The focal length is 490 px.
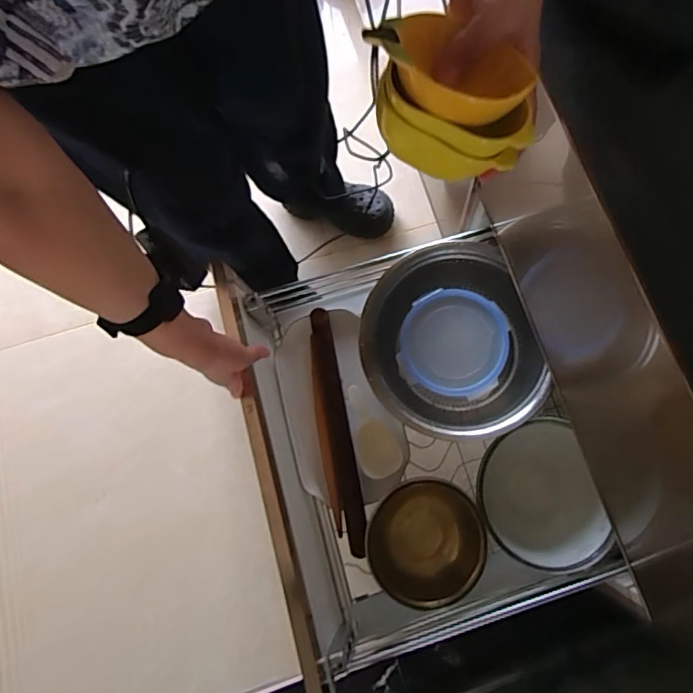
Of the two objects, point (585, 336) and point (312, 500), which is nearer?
point (585, 336)

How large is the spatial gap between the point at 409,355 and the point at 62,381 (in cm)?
78.6

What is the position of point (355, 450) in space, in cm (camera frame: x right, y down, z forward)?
(2.3, 15.7, 77.7)

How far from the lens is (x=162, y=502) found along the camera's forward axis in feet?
3.493

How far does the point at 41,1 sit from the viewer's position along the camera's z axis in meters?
0.252

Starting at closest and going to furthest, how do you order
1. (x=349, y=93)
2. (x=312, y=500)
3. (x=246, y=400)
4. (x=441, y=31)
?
(x=441, y=31) → (x=246, y=400) → (x=312, y=500) → (x=349, y=93)

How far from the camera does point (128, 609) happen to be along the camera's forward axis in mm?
1061

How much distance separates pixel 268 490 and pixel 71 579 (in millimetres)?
655

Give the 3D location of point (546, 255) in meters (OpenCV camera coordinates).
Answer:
(0.319, -0.145, 0.730)

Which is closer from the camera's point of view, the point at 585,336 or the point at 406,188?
the point at 585,336

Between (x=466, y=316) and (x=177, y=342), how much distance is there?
0.409 meters

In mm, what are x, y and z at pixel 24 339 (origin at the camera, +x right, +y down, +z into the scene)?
(-666, -24, 1144)

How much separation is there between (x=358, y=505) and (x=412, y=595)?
14.3cm

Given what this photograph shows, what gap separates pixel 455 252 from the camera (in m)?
0.704

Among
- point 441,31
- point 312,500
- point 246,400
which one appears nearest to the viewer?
point 441,31

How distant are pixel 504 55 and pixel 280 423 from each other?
64.7 cm

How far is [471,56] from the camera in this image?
28.5cm

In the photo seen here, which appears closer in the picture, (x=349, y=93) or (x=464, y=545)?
(x=464, y=545)

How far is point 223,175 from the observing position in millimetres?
684

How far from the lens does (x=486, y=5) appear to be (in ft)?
0.900

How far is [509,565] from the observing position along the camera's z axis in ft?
2.647

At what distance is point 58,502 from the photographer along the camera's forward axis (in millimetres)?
1089

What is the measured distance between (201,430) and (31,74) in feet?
2.792
